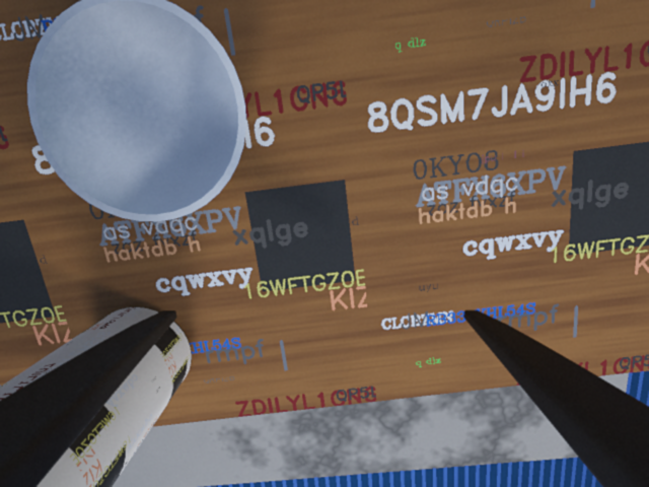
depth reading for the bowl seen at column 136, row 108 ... 0.14 m
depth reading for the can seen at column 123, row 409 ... 0.12 m
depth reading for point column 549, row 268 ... 0.17 m
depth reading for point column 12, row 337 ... 0.17 m
